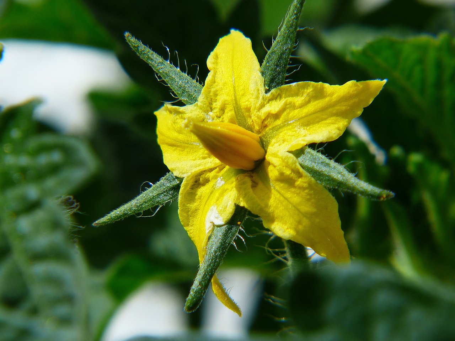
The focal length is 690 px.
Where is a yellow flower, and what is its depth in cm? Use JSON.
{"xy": [257, 150], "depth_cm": 5.8}
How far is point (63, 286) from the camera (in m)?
0.081
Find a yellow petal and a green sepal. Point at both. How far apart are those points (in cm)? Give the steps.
Yellow petal: pixel (208, 211), depth ≈ 5.7 cm
Green sepal: pixel (214, 256), depth ≈ 5.5 cm
Difference across the image ≈ 0.3 cm
Depth difference = 5.7 - 5.5 = 0.2 cm
Total distance = √(difference across the image² + depth difference²) = √(0.3² + 0.2²) = 0.4 cm
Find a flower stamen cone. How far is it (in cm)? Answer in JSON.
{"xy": [228, 142], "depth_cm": 5.6}
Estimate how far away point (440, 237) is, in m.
0.078
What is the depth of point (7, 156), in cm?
8.5
